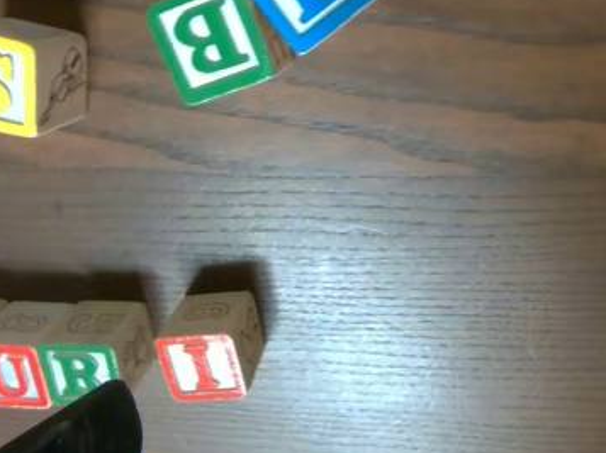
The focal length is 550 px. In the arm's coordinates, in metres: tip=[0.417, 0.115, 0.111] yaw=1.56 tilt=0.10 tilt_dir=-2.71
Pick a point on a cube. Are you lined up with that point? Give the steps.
Cube: pixel (11, 60)
Going straight down, the gripper lands at: (399, 196)
Gap right in the picture ≈ -0.117 m
Gap up in the picture ≈ 0.051 m
Picture right, in the arm's axes = (cos(yaw), sin(yaw)) = (cos(1.56), sin(1.56)) = (0.011, 1.000)
Picture up, in the arm's axes = (-sin(yaw), cos(yaw)) = (-1.000, 0.011)
Move = gap right × picture right + gap up × picture up = -0.117 × (0.011, 1.000) + 0.051 × (-1.000, 0.011) = (-0.052, -0.116) m
Goal = tip + move = (0.417, 0.115) + (-0.052, -0.116) = (0.365, -0.001) m
Length of the move = √((-0.052)² + (-0.116)²) = 0.127 m
Lined up (within 0.02 m)? 0.127 ≥ 0.02, so no
